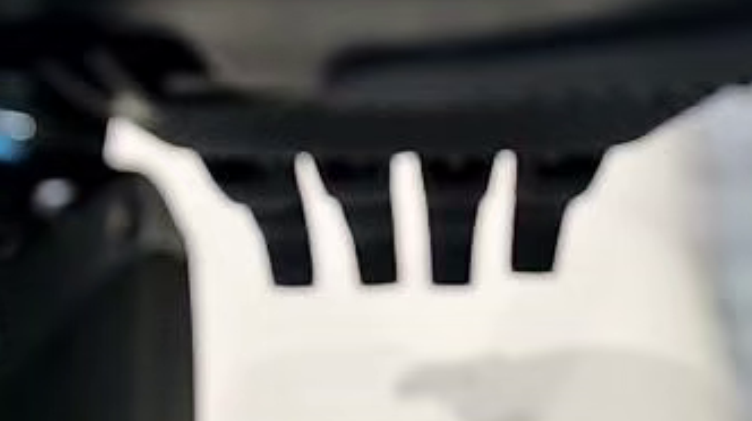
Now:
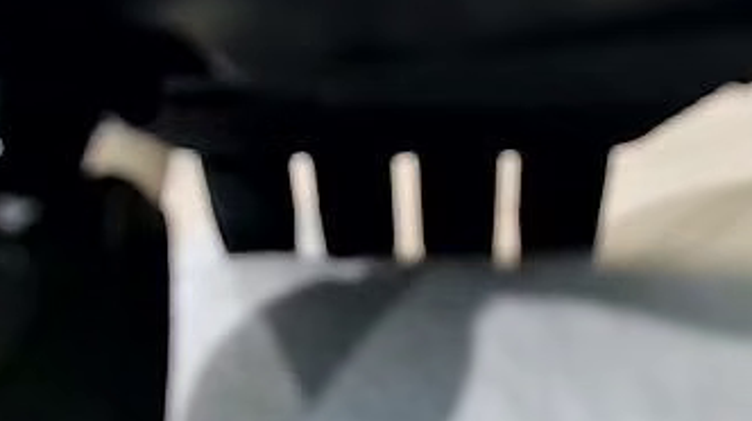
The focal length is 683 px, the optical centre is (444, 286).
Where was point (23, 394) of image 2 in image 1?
on the gripper
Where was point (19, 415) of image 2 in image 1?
on the gripper
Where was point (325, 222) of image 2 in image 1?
on the gripper
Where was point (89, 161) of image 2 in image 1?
on the gripper
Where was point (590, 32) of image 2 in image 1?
on the gripper
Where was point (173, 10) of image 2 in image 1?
on the gripper
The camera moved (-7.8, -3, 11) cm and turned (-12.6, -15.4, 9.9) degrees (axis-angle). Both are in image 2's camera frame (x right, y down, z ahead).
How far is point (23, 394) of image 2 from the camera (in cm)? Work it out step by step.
In image 1: it moves with the camera, so can't triangulate
Estimated depth ≈ 7.4 cm
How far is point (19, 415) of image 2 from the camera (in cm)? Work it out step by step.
In image 1: it moves with the camera, so can't triangulate
Estimated depth ≈ 7.4 cm
